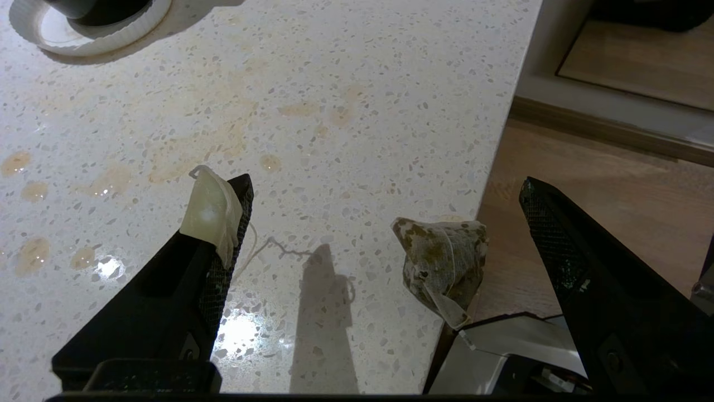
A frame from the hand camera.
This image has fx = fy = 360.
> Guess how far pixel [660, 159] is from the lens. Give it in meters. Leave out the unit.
1.117
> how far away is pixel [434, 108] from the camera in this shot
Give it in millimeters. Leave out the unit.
195
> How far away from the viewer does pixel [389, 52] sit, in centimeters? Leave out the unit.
21.5
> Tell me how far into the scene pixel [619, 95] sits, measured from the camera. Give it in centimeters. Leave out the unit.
106.1
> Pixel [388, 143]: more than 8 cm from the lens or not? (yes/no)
yes
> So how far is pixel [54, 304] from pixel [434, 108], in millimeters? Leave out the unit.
201
